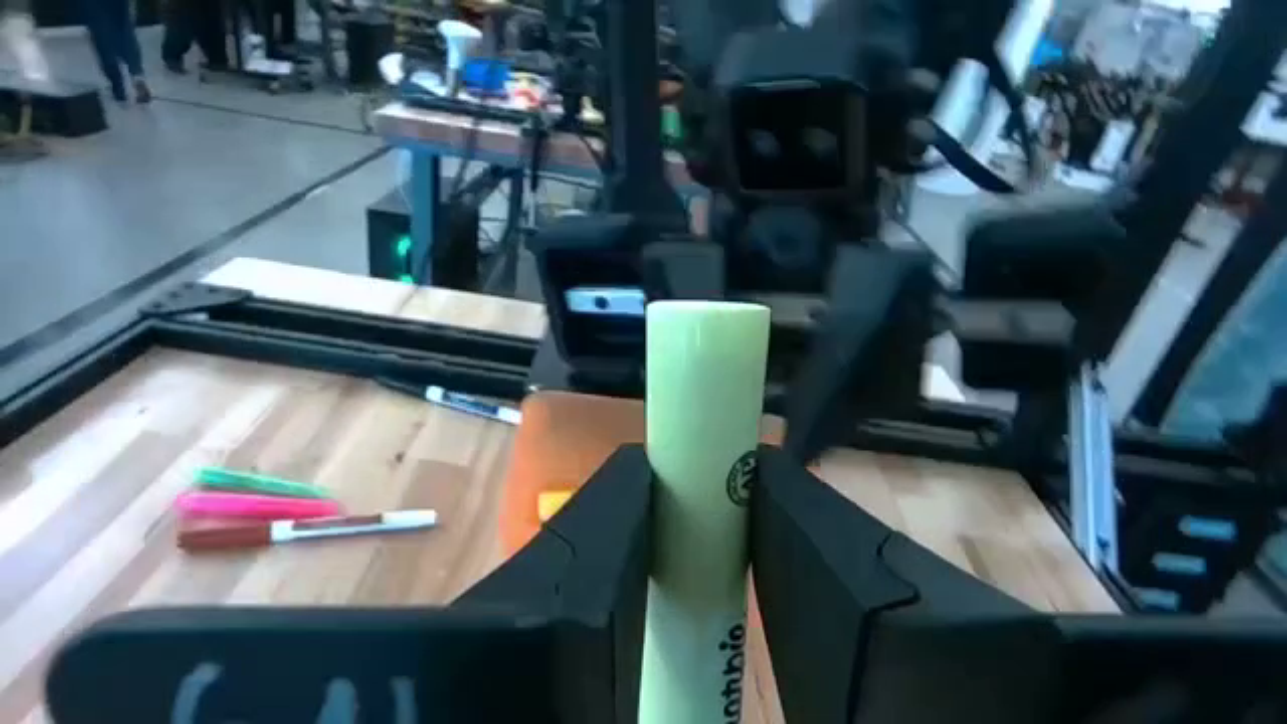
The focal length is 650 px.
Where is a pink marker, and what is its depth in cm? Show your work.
Location: (204, 503)
Edge pixels: (177, 504), (340, 508)
Size in pixels = √((340 - 177)² + (508 - 504)²) = 163 px
True size ≈ 9.1 cm
Depth = focal length × true size / size in pixels = 650 × 9.1 / 163 = 36.3 cm
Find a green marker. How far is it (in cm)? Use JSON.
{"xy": [708, 334], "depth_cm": 8.5}
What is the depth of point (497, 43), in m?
1.743
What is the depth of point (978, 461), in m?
0.556
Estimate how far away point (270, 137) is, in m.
3.985
